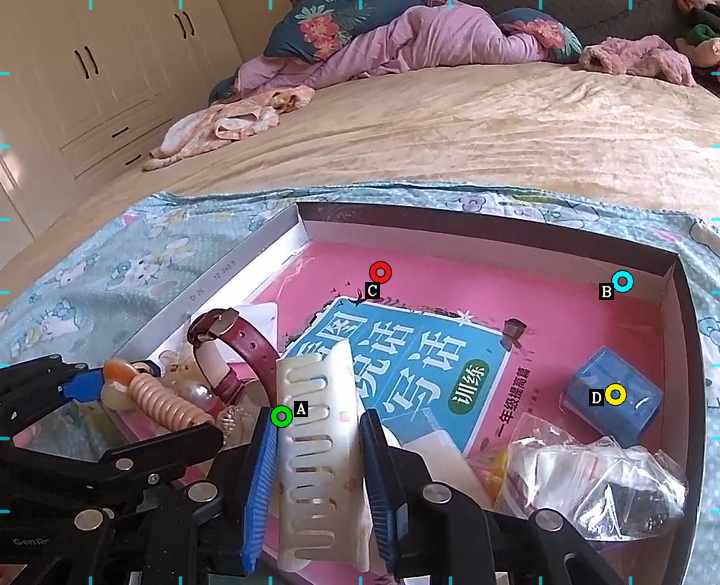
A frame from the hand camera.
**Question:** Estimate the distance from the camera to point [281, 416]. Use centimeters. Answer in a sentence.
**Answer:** The depth of point [281, 416] is 11.5 cm.

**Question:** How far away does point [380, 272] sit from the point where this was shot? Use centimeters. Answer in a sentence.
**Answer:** Judging by eye, point [380, 272] is 27.5 cm from the camera.

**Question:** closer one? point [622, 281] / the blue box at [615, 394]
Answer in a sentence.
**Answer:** Looking at point [622, 281] and the blue box at [615, 394], the camera sits closer to the blue box at [615, 394].

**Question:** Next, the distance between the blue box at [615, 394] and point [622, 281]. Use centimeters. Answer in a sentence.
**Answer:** A straight line from the blue box at [615, 394] to point [622, 281] would be 10.3 cm long.

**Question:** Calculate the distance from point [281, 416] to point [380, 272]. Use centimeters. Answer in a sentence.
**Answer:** A straight line from point [281, 416] to point [380, 272] would be 17.3 cm long.

